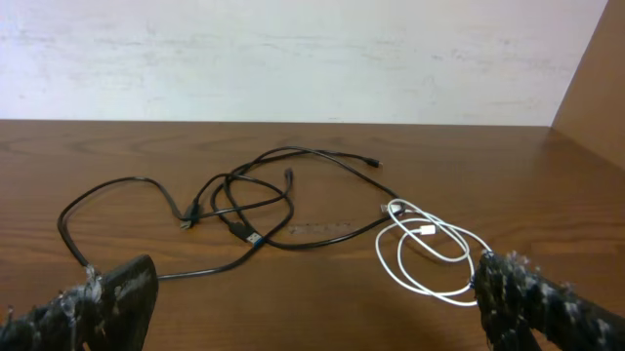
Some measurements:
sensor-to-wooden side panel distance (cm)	55
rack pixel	Rack not visible
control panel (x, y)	Not in frame
